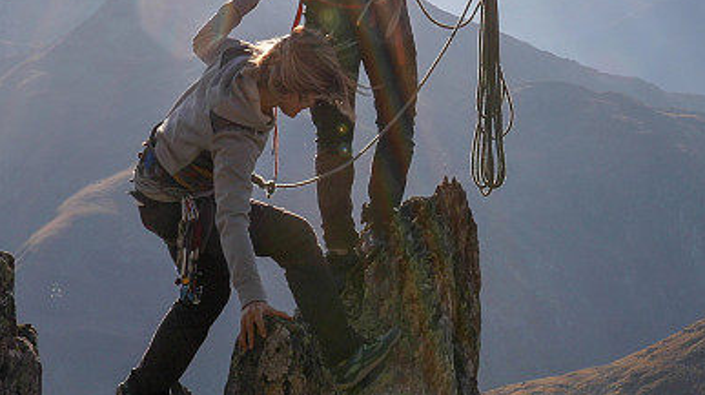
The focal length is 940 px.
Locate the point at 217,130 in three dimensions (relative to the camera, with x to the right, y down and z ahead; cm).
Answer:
(-104, -53, 732)

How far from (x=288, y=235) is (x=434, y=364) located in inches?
82.8

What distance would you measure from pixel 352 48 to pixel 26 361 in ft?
14.3

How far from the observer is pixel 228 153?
7267 mm

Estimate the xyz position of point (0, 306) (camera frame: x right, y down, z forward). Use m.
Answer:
(-3.59, 1.10, 9.97)

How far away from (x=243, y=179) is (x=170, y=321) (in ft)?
6.92

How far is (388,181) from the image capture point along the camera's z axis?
9.92 metres

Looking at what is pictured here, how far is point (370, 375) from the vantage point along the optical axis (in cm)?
851

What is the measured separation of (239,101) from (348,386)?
2752 millimetres

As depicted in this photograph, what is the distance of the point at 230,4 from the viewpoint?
8.48 metres

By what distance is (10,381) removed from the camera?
929 centimetres

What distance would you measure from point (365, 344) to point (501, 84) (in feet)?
11.6

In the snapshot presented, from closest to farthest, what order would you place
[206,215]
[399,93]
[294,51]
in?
[294,51]
[206,215]
[399,93]

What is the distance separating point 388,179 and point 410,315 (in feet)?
5.15

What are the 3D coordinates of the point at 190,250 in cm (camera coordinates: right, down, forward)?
(-139, 45, 826)

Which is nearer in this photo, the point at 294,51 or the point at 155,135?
the point at 294,51

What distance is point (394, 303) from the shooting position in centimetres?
924

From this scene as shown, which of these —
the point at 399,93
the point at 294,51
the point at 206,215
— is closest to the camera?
the point at 294,51

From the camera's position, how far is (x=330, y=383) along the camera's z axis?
8.73 meters

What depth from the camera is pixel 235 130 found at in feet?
23.9

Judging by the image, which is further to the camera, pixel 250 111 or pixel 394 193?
pixel 394 193

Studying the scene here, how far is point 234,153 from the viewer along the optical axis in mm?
7253

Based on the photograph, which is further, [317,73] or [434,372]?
[434,372]
